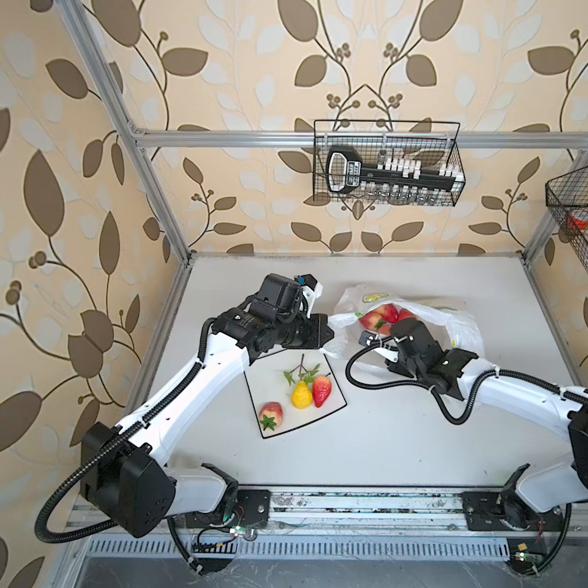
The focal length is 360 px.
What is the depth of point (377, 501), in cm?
76.7
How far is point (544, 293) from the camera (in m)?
1.187
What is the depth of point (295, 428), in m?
0.854
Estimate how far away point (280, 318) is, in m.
0.623
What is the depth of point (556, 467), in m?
0.555
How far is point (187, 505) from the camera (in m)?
0.556
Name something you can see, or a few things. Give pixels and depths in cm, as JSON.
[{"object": "aluminium base rail", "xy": [301, 523], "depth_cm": 74.0}]
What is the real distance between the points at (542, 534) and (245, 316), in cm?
73.0
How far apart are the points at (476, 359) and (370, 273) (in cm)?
65.9
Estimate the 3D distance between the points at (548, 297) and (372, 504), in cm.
85.7
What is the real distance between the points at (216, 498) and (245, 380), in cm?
33.0
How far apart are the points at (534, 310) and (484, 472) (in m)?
0.530
